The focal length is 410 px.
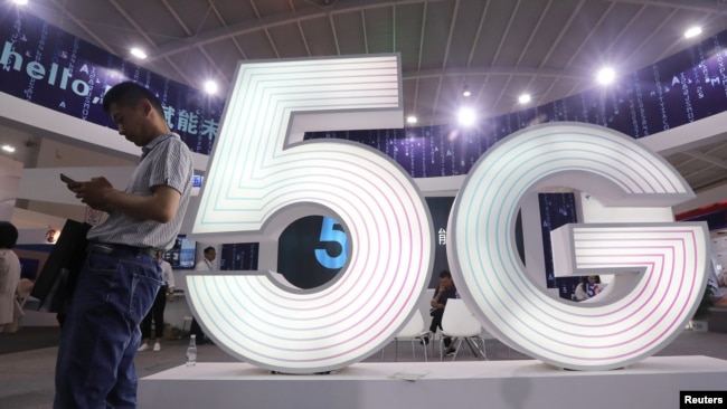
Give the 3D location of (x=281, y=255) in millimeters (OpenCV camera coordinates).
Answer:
(-2028, 1256, 10109)

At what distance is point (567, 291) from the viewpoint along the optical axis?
10.4 m

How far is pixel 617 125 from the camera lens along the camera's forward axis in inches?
266

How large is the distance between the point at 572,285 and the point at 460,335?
23.4ft

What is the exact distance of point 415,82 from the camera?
10.9 metres

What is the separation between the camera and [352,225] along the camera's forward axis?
2.09 m

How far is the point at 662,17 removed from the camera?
8.18 metres

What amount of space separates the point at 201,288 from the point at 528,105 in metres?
12.0

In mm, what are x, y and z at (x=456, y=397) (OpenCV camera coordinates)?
(441, 912, 1937)

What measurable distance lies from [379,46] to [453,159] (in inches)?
122

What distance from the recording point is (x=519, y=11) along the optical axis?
8.20 meters

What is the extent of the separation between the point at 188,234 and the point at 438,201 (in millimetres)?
8486

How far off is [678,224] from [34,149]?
13255 millimetres

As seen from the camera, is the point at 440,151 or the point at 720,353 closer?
the point at 720,353

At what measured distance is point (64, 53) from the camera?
18.5ft

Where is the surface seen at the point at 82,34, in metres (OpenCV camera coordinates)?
(-5.65, -3.42, 8.23)

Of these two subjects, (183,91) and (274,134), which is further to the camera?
(183,91)

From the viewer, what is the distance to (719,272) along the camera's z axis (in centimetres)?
909

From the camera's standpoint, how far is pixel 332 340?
2025mm

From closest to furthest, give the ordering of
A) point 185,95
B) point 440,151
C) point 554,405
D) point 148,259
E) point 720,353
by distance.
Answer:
point 148,259
point 554,405
point 720,353
point 185,95
point 440,151

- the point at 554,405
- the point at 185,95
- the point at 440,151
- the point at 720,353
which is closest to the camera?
the point at 554,405

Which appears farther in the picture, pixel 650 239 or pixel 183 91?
pixel 183 91

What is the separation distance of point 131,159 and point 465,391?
21.2 feet
